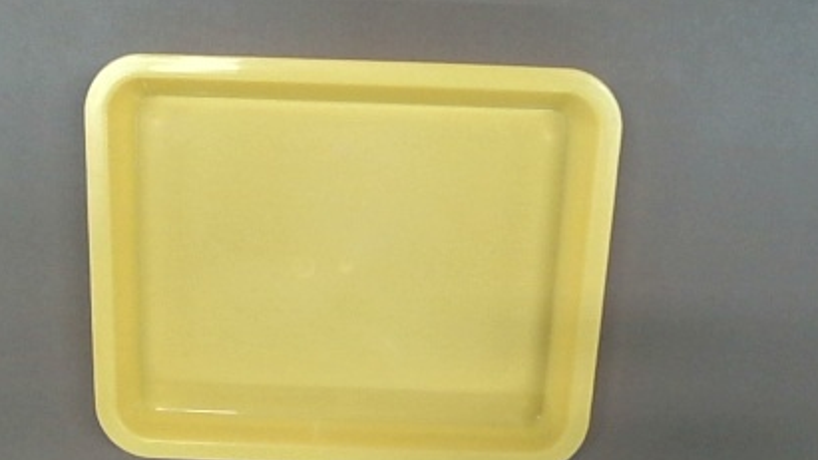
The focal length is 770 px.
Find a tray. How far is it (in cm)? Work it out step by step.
Location: (351, 255)
Endpoints: (91, 254), (604, 271)
Apparent span = sqrt((604 - 91)^2 + (271 - 254)^2) = 513 px
Real span ≈ 33.4 cm
Depth = focal length * real span / apparent span = 770 * 33.4 / 513 = 50.1 cm
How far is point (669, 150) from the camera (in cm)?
50.1
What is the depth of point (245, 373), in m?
0.542
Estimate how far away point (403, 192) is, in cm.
51.1
